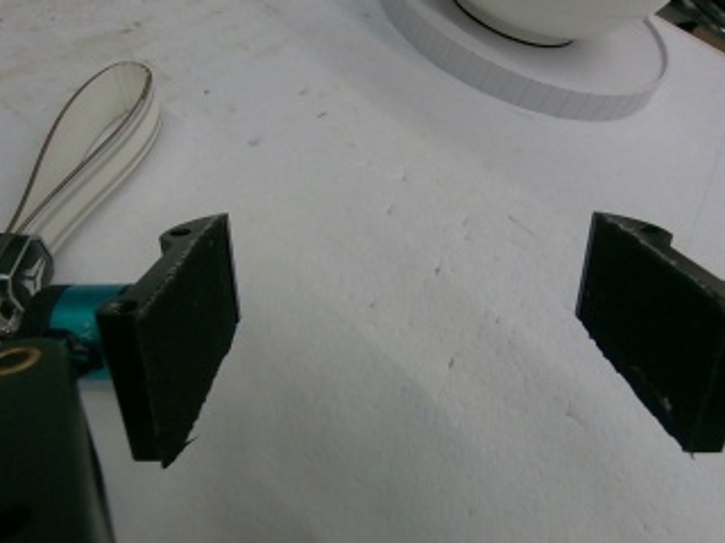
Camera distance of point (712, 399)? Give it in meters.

0.075 m.

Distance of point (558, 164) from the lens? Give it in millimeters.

215 mm.

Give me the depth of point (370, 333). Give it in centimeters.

14.4 cm.

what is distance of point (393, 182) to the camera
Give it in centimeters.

18.3 cm.

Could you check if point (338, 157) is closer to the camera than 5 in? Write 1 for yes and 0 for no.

0

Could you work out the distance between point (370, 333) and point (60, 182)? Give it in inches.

3.8 in.

